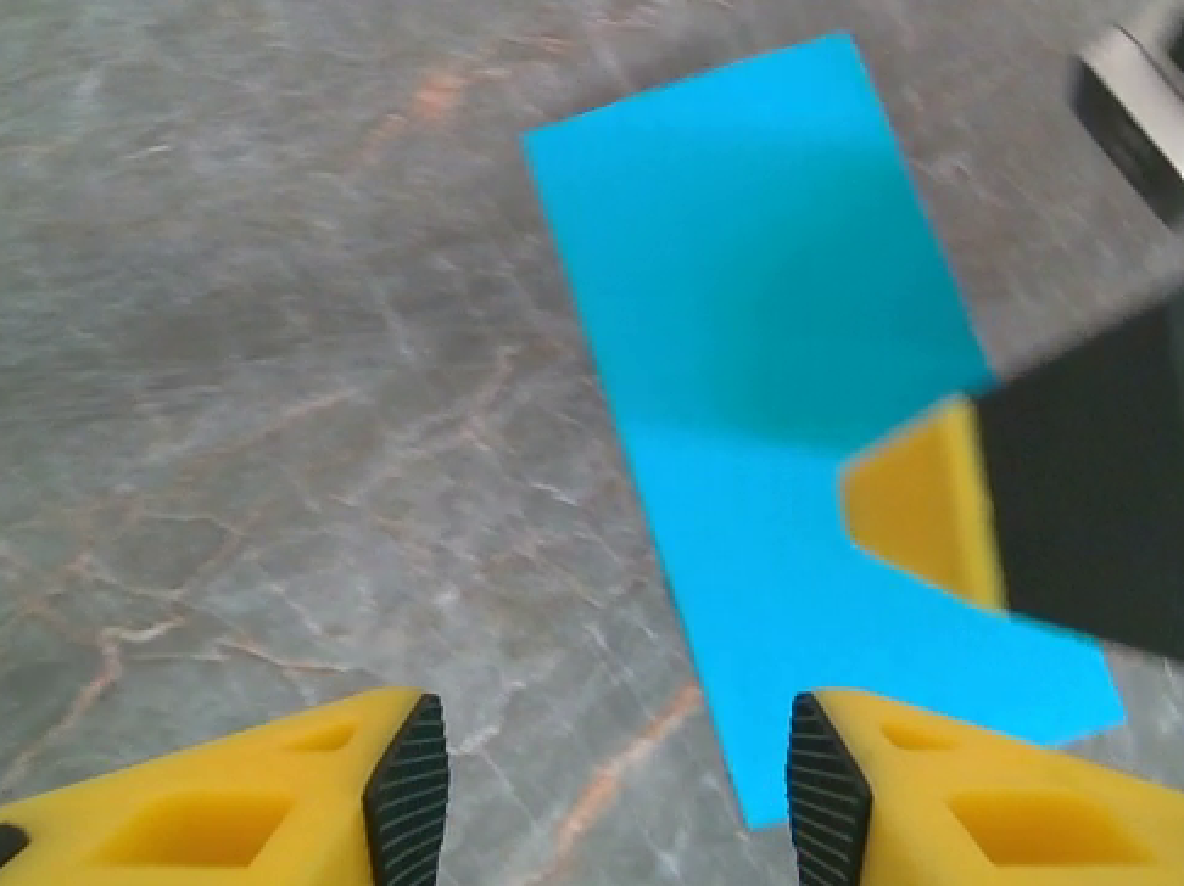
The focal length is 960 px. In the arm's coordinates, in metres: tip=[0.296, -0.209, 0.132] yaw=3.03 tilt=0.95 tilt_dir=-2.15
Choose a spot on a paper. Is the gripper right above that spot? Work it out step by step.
Paper: at (775, 303)
Where the gripper would land: (302, 737)
Offset right in the picture ≈ 0.121 m
Offset up in the picture ≈ 0.118 m
Picture right, in the arm's axes = (cos(yaw), sin(yaw)) = (cos(3.03), sin(3.03)) = (-0.994, 0.111)
Picture up, in the arm's axes = (-sin(yaw), cos(yaw)) = (-0.111, -0.994)
Move = offset right × picture right + offset up × picture up = 0.121 × (-0.994, 0.111) + 0.118 × (-0.111, -0.994) = (-0.133, -0.104) m
New position = tip + move = (0.296, -0.209) + (-0.133, -0.104) = (0.163, -0.313) m
Distance to move = √((-0.133)² + (-0.104)²) = 0.169 m
Lined up (within 0.02 m)? 0.169 ≥ 0.02, so no
